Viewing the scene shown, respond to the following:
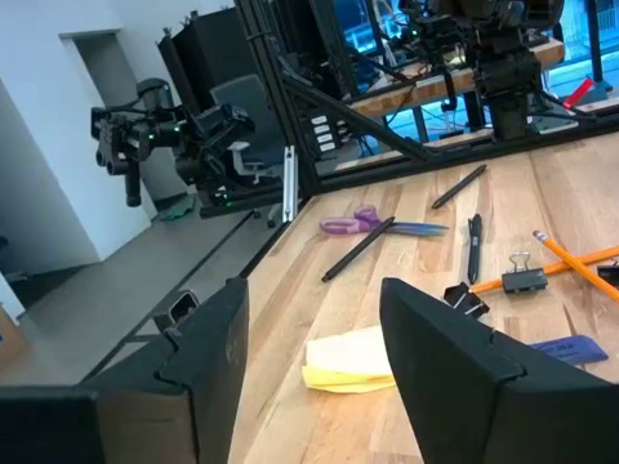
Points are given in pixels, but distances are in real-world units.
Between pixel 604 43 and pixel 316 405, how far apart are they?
4560mm

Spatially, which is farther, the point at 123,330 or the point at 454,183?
the point at 123,330

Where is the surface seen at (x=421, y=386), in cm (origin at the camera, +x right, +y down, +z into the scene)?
(2.2, 3.1, 8.6)

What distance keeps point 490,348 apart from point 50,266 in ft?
14.771

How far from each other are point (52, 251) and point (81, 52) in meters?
2.235

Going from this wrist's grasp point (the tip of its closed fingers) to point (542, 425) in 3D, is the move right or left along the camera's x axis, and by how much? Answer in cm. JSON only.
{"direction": "right", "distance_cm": 2.5}

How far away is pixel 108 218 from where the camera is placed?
389.9 centimetres

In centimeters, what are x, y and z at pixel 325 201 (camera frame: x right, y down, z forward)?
(2.8, -5.6, 77.7)

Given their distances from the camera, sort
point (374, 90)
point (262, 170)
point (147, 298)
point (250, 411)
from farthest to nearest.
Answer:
point (147, 298) → point (374, 90) → point (262, 170) → point (250, 411)

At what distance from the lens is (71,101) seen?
3759 millimetres

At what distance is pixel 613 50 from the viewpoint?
3723 millimetres

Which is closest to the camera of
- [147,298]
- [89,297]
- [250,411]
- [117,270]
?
[250,411]

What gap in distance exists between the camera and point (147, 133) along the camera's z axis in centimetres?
98.2

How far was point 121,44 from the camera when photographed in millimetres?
4472

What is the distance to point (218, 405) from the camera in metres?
0.073

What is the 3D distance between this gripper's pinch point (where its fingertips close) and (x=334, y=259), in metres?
0.441

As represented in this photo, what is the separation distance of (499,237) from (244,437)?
333 millimetres

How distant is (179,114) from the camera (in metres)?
1.060

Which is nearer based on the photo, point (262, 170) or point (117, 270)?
point (262, 170)

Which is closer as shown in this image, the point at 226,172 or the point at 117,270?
the point at 226,172

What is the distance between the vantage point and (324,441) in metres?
0.296

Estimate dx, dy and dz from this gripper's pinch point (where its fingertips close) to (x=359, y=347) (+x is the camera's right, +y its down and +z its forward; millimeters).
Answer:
(40, 84, 265)

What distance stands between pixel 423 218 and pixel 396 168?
20.8 cm

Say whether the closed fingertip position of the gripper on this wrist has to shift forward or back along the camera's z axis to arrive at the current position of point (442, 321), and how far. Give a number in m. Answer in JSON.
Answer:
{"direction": "back", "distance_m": 0.028}

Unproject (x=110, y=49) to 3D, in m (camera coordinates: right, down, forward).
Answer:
(-2.225, -2.040, 4.523)

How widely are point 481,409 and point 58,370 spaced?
266.3 centimetres

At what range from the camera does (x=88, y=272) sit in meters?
3.689
